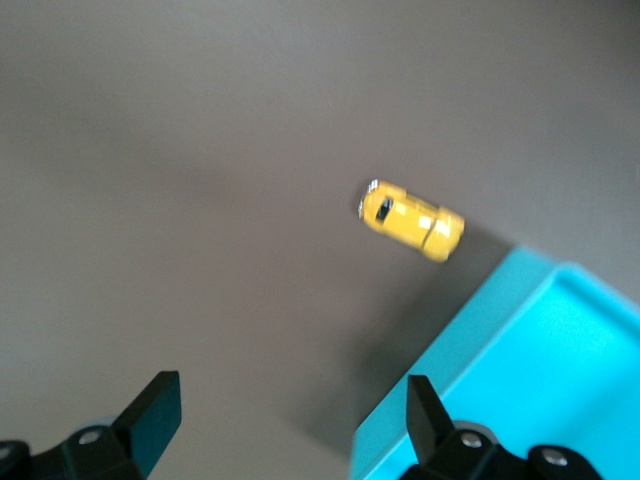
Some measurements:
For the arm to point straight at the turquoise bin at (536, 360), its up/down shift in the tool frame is 4 in down.
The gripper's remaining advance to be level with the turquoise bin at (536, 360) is 10 in.
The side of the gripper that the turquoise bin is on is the right.
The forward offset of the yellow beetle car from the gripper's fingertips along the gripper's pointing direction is 9 in.
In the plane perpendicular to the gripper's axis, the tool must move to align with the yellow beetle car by 3 in to the right and 2 in up.
